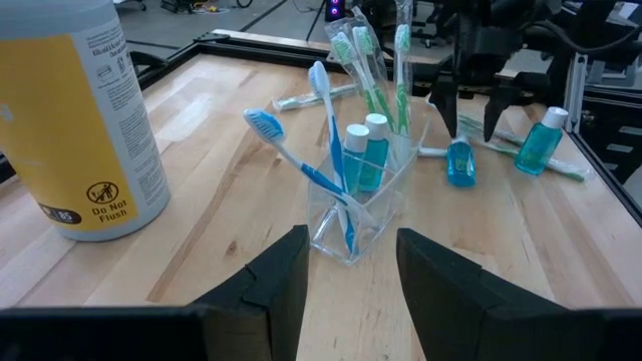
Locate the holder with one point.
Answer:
[362, 205]

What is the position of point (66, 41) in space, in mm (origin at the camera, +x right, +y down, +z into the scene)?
(-167, -92, 208)

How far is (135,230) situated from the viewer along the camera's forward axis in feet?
1.047

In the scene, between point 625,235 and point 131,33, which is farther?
point 131,33

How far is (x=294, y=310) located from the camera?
82 millimetres

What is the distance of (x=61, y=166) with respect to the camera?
24.9cm

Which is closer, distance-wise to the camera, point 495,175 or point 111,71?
point 111,71

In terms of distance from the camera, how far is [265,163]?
0.419m

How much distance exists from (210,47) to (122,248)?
532 millimetres

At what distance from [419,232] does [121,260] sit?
292mm

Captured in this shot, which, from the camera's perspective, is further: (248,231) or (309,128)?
(309,128)

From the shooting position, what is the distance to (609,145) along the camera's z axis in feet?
2.163

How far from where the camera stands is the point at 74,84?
0.223 metres

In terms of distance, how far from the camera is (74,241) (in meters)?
0.304

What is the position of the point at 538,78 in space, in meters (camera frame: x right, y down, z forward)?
(0.290, -0.142, 0.436)

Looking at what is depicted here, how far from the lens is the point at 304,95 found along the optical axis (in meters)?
0.568

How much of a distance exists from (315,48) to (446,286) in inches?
29.11

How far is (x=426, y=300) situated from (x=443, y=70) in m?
0.447
